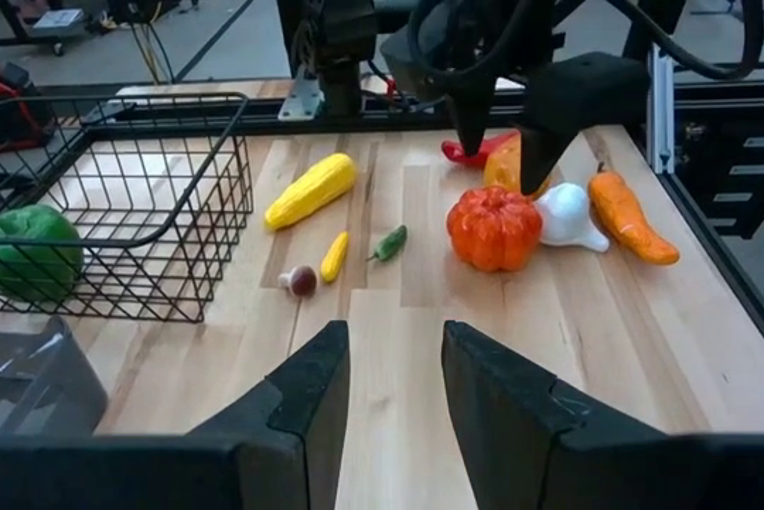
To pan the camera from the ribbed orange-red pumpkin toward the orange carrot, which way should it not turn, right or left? Left
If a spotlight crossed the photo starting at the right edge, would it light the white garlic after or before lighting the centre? Before
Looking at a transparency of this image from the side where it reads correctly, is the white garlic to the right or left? Right
